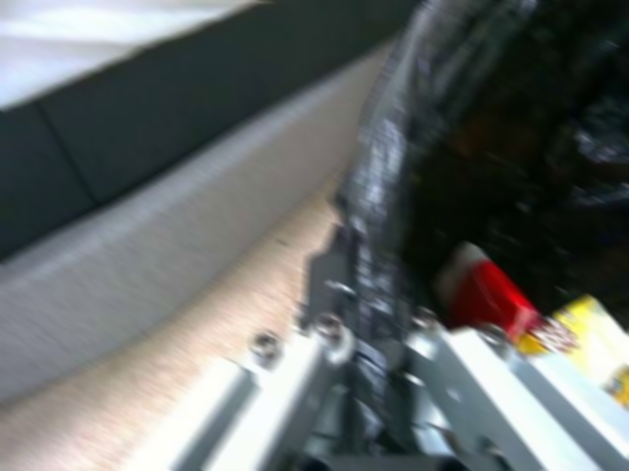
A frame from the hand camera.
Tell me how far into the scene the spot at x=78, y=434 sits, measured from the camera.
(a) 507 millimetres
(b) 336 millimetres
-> (a)
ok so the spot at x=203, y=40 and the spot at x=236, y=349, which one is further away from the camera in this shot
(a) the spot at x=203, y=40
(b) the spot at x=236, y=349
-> (b)
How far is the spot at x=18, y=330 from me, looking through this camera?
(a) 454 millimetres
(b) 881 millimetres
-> (a)
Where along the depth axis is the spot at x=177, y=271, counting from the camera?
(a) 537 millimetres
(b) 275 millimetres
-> (a)
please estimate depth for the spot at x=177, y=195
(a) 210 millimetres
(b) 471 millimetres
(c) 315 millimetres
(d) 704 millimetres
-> (b)
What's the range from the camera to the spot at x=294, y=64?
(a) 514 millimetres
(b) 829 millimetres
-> (a)
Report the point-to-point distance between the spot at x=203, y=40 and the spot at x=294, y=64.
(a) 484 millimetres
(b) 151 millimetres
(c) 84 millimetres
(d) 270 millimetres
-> (b)
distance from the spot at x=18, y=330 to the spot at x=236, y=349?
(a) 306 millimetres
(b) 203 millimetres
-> (a)
